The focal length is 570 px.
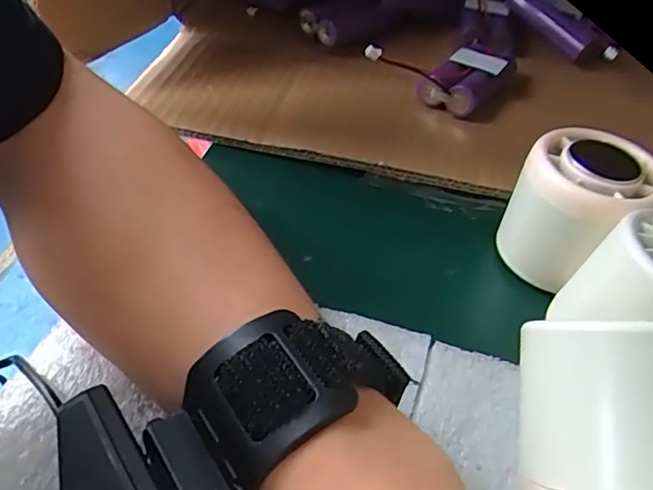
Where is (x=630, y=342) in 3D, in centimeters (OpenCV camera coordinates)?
(7.8, 2.5, 14.5)

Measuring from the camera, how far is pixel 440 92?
1.057ft

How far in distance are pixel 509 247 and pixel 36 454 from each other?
0.677 feet

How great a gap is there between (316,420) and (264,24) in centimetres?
32.9

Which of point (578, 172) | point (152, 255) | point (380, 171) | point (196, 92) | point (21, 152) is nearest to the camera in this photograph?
point (152, 255)

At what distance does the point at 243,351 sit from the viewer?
144 mm

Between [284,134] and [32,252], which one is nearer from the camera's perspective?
[32,252]

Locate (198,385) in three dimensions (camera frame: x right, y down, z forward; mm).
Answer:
(-34, 37, 149)

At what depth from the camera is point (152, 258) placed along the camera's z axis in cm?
17.7

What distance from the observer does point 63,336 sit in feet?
0.711

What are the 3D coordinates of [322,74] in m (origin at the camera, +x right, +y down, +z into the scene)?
(-0.002, -0.105, 0.354)

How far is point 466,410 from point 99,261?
0.438 ft

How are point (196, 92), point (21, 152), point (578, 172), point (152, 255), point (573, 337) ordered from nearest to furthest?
point (573, 337)
point (152, 255)
point (21, 152)
point (578, 172)
point (196, 92)

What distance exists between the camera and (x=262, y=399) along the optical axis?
136mm

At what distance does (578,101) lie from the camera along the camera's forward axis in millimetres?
387

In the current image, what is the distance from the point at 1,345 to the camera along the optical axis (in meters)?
1.041

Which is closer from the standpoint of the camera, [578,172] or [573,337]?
[573,337]

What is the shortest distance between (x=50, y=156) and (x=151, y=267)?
0.066 meters

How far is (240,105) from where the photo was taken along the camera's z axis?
32.7 centimetres

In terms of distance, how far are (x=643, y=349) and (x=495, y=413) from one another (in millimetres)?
69

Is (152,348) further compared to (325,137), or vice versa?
(325,137)

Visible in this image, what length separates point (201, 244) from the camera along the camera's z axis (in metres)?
0.182
